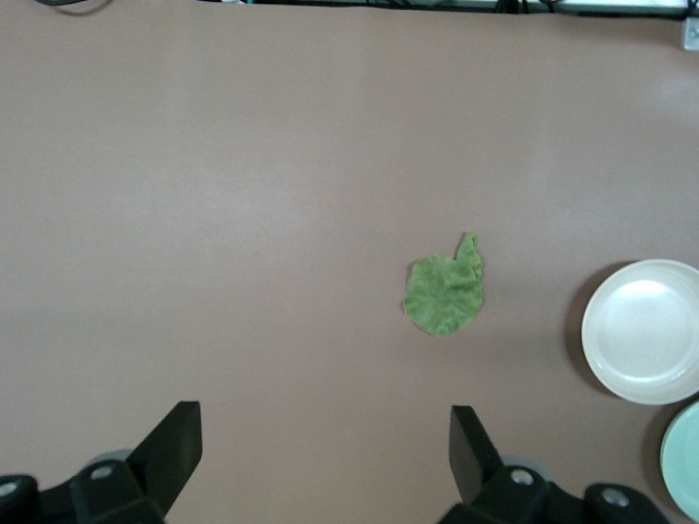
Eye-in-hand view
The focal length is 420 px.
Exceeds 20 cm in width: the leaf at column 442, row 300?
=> no
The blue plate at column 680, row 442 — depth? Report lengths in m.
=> 0.590 m
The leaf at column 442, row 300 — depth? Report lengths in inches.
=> 23.4 in
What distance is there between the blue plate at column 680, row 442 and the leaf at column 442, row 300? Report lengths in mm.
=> 389 mm
